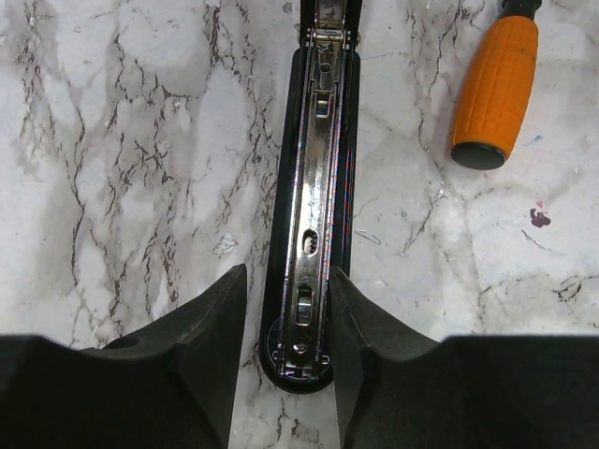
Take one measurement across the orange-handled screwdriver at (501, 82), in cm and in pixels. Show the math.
Real span ≈ 2.6 cm
Edge pixels: (468, 73), (531, 91)
Span in pixels = √((531 - 468)² + (91 - 73)²) = 66 px
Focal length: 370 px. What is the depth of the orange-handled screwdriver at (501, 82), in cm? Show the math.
Distance = focal length · real span / span in pixels = 370 · 2.6 / 66 = 14.6 cm
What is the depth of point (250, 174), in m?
0.170
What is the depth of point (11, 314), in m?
0.165
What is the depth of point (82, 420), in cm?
4.6
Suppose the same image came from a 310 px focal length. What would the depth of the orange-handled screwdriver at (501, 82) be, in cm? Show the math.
Distance = focal length · real span / span in pixels = 310 · 2.6 / 66 = 12.2 cm
